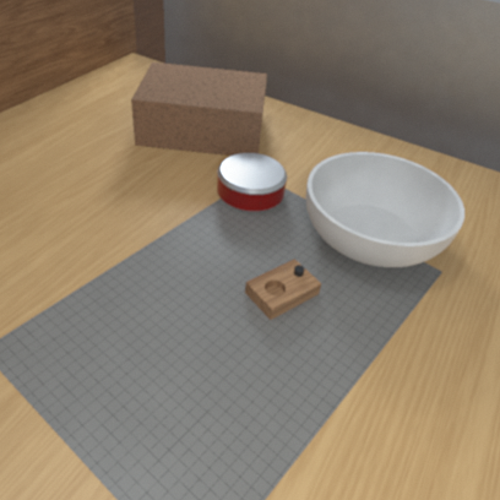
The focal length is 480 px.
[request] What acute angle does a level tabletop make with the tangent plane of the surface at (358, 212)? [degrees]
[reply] 0
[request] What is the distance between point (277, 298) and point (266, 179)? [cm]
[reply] 17.1
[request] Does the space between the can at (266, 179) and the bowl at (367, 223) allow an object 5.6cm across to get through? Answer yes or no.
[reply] No.
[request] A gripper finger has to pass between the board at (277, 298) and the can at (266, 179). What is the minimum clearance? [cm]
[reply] 9.6
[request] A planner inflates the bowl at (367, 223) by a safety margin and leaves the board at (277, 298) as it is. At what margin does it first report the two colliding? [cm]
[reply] 4.0
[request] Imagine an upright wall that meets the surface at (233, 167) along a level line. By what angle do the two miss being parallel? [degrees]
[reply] 90
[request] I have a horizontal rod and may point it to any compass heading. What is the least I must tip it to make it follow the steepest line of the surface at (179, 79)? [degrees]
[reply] 0
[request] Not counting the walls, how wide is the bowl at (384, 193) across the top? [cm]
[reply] 16.0
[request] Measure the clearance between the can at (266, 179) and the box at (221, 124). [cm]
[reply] 4.0
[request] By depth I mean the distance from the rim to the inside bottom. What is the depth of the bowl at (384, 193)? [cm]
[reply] 5.5
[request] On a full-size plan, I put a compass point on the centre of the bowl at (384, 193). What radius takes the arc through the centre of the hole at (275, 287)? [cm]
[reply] 16.2
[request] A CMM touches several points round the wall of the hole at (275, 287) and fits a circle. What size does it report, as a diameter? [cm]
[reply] 2.1
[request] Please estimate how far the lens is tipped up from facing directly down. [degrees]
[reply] 47
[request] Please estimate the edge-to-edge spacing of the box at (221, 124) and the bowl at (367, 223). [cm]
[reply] 11.2
